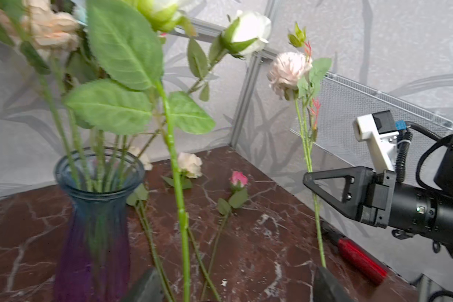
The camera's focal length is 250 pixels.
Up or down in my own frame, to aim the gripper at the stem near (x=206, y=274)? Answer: down
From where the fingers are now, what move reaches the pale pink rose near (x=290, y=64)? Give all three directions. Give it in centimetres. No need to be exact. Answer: 9 right / 2 up / 32 forward
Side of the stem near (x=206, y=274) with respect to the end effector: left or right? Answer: left
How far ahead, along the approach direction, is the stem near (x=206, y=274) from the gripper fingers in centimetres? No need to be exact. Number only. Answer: 26
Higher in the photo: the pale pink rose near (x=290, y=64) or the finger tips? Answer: the pale pink rose near (x=290, y=64)
